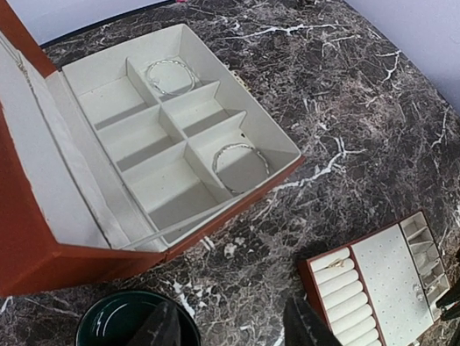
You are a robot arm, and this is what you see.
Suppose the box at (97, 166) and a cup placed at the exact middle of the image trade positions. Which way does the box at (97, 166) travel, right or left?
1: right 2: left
1: right
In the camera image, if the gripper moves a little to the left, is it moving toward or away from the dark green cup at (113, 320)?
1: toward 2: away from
1: toward
